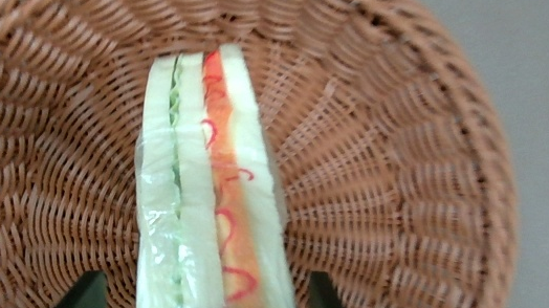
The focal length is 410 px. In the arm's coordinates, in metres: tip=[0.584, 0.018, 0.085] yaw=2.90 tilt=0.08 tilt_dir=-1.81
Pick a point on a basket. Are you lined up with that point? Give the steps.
Basket: at (379, 121)
Spot straight below the gripper: (209, 283)
Error right in the image ≈ 0.090 m
Error up in the image ≈ 0.063 m
Image right, in the arm's axes = (cos(yaw), sin(yaw)) = (cos(2.90), sin(2.90)) = (-0.971, 0.239)
Image up, in the arm's axes = (-sin(yaw), cos(yaw)) = (-0.239, -0.971)
Move = error right × image right + error up × image up = 0.090 × (-0.971, 0.239) + 0.063 × (-0.239, -0.971) = (-0.102, -0.040) m
Goal = tip + move = (0.584, 0.018) + (-0.102, -0.040) = (0.482, -0.022) m
Length of the move = √((-0.102)² + (-0.040)²) = 0.110 m
Lined up (within 0.02 m)? 0.110 ≥ 0.02, so no
